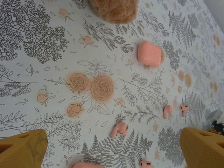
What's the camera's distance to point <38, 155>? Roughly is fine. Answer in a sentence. Point <38, 155> has a depth from the camera of 8 centimetres.
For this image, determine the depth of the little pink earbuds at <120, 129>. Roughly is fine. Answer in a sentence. The little pink earbuds at <120, 129> has a depth from the camera of 23 centimetres.
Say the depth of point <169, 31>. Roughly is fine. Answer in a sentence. Along the camera's viewing axis, point <169, 31> is 35 centimetres out.
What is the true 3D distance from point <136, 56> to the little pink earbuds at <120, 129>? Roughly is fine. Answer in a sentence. The distance from point <136, 56> to the little pink earbuds at <120, 129> is 14 centimetres.
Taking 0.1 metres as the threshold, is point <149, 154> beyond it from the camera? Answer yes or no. yes
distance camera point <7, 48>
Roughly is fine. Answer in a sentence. Along the camera's viewing axis, point <7, 48> is 15 centimetres out.
